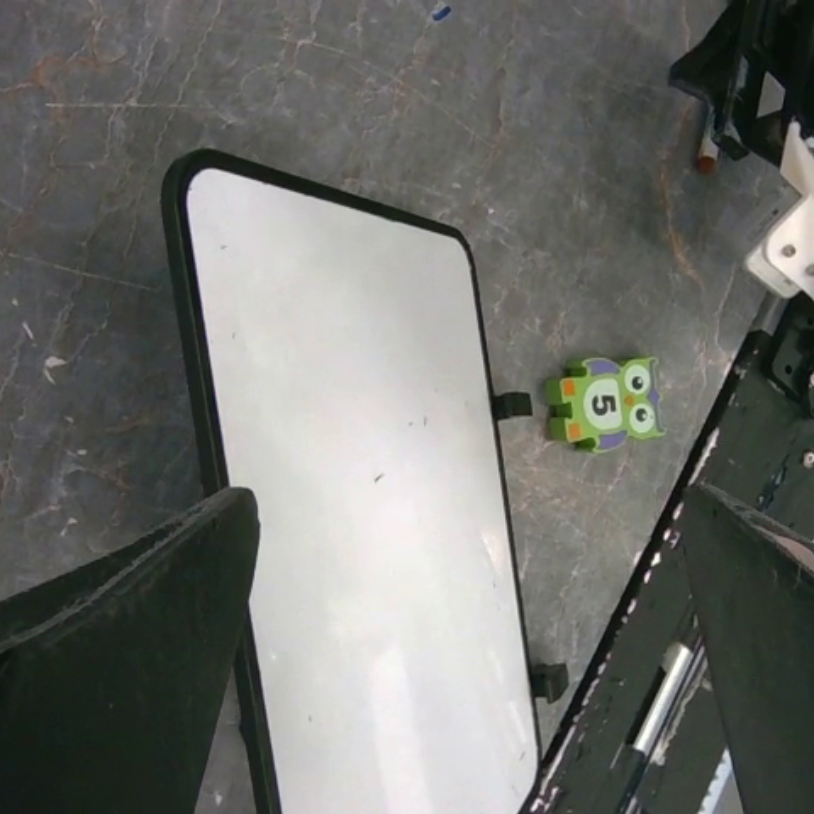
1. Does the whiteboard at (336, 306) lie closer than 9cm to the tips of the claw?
No
